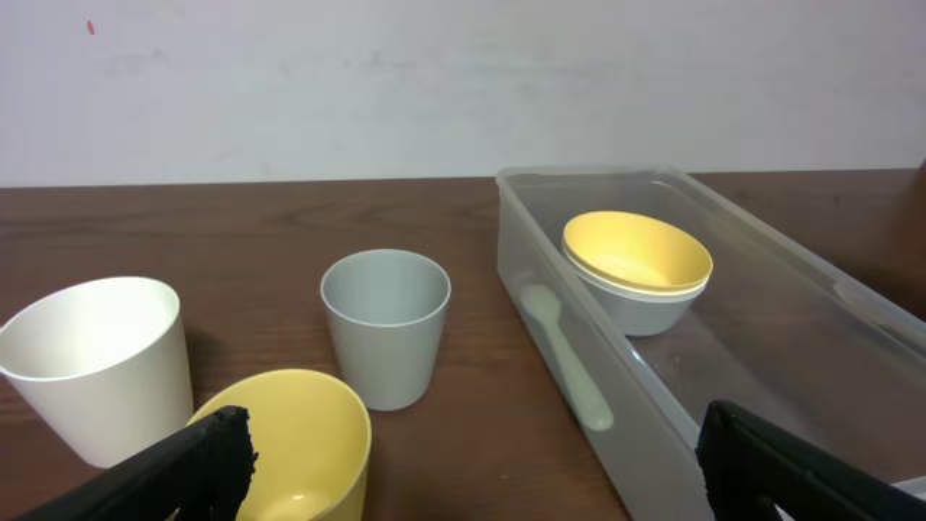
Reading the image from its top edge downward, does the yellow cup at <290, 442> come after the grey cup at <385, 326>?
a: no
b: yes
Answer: b
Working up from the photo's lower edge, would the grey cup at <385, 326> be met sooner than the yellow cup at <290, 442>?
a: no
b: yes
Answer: a
